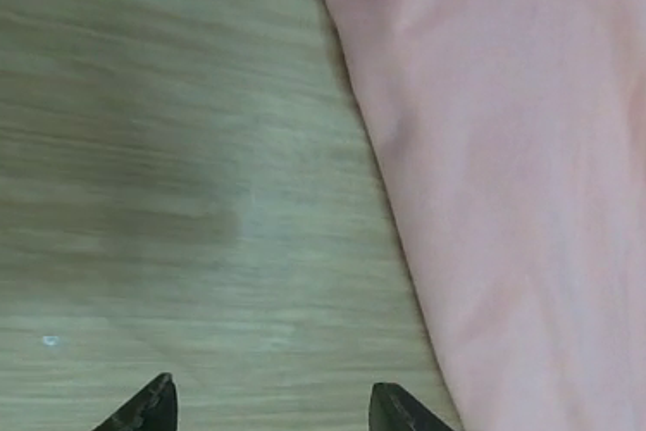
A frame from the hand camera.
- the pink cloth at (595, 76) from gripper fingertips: 13.3 cm
